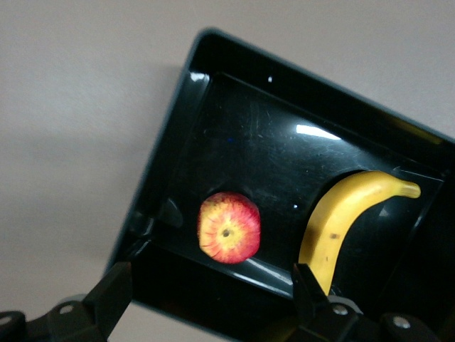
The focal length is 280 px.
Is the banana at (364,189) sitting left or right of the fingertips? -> That's right.
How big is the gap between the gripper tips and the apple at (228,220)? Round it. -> I estimate 4 inches.
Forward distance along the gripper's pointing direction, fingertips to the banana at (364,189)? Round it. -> Around 5 inches forward.
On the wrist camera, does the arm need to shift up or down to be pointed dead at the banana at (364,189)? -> I'd say up.
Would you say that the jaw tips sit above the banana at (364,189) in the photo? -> No.
